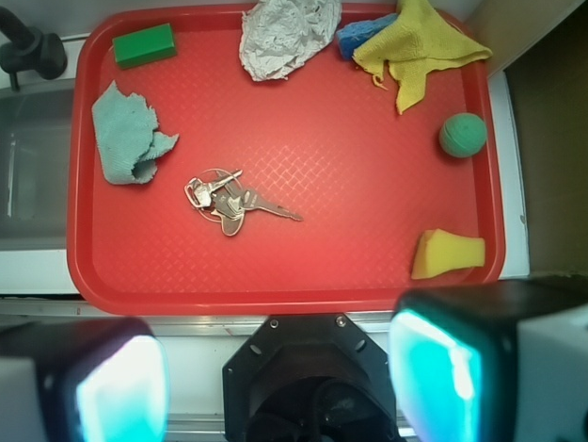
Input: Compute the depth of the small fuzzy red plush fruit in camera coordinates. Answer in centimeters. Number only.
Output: Not in the image.
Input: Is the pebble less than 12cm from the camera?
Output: No pebble visible.
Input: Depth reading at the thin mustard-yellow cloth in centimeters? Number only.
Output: 28.1
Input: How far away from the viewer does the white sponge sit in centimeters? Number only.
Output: No white sponge in this image.
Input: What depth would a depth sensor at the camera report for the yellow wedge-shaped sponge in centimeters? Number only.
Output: 28.9
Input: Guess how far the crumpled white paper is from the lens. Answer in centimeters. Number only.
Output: 28.2
